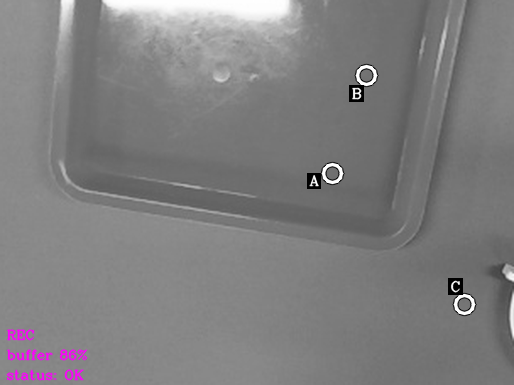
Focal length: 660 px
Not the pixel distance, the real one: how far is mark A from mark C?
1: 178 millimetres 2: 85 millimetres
1

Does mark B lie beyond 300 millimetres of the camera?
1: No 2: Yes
2

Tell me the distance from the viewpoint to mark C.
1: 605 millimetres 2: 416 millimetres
1

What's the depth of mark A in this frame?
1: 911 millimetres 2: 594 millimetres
2

